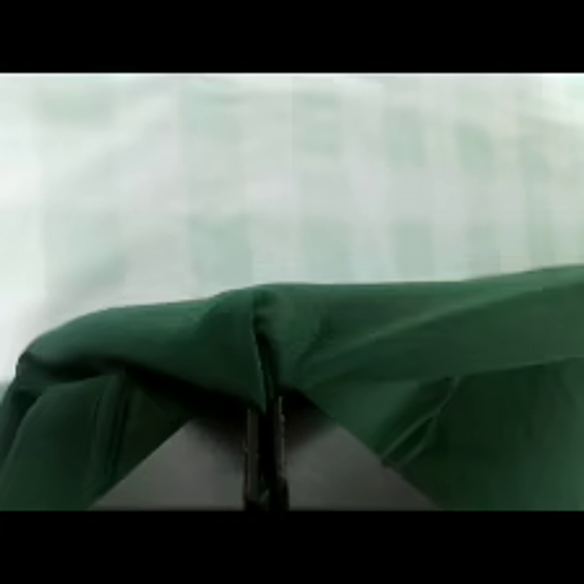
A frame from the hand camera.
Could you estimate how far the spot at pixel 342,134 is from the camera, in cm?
41.2

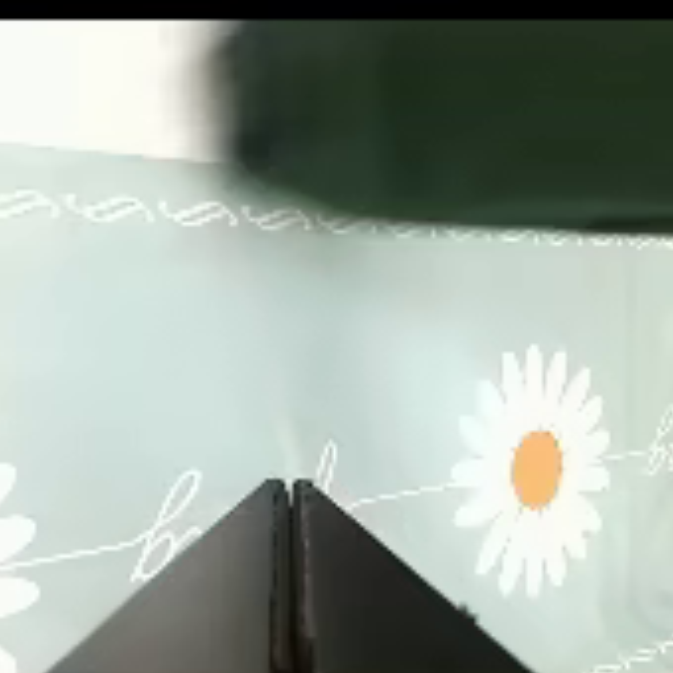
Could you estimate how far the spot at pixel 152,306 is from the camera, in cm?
32.9

